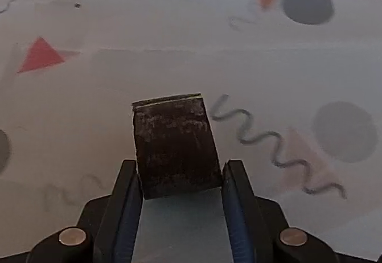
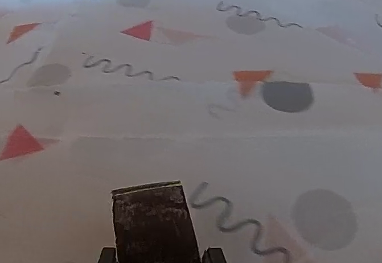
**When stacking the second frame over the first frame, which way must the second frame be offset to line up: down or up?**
Up.

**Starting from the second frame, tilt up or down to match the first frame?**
Down.

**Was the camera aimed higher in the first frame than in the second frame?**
No.

